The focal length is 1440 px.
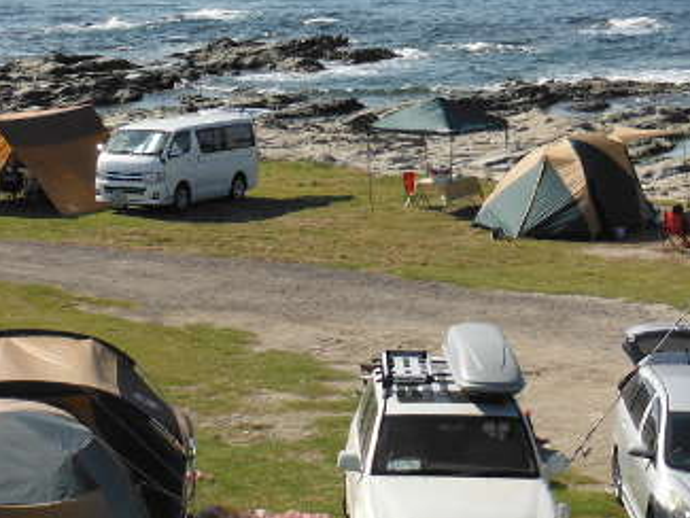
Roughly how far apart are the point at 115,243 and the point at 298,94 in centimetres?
3026

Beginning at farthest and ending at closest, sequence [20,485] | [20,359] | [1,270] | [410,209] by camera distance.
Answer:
1. [410,209]
2. [1,270]
3. [20,359]
4. [20,485]

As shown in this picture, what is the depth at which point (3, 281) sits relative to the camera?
25.3 m

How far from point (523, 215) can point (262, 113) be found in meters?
23.6

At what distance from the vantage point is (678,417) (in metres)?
13.8

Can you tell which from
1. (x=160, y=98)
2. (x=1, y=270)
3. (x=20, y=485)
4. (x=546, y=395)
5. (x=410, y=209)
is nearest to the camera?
(x=20, y=485)

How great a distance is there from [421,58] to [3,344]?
60.3 meters

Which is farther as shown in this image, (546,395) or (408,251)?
(408,251)

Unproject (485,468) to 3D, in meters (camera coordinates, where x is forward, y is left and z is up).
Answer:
(12.54, -1.22, -1.82)

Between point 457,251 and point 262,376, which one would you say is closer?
point 262,376

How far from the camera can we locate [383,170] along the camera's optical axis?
4088cm

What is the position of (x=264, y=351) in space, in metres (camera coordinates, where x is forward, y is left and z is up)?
(21.09, 1.18, -1.35)

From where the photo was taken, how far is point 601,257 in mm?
27658

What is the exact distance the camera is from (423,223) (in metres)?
31.0

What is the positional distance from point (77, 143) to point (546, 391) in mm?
17605

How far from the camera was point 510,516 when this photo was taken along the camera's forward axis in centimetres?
1176

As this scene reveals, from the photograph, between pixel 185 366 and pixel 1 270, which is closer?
pixel 185 366

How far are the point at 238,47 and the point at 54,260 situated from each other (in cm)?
4833

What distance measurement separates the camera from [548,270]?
26.5 metres

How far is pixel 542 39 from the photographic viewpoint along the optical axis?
78.5 meters

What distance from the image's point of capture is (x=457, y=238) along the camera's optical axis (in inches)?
1161

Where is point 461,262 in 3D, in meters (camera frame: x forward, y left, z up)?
(27.29, -2.21, -0.06)

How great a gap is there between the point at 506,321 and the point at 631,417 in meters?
7.69
